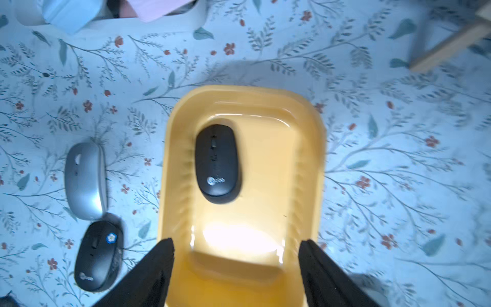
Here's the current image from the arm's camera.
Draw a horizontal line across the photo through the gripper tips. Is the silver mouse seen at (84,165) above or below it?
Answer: The silver mouse seen at (84,165) appears above the gripper tips in the photo.
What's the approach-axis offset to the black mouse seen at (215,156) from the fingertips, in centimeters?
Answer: It's 13.0 cm.
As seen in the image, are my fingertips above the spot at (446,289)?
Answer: Yep.
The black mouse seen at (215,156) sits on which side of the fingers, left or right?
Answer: It's left for the black mouse seen at (215,156).
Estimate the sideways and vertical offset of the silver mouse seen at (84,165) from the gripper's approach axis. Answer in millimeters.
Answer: You'd move 227 mm to the left and 43 mm down.
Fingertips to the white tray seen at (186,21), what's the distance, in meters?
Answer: It measures 0.259 m.
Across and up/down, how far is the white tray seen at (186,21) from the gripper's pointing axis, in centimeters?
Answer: In gripper coordinates, pointing the fingers straight at the white tray seen at (186,21) calls for a shift of 7.1 cm to the left and 12.8 cm up.
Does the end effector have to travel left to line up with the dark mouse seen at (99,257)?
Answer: yep
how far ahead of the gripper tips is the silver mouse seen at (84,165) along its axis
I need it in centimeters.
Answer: Around 15.2 cm forward.
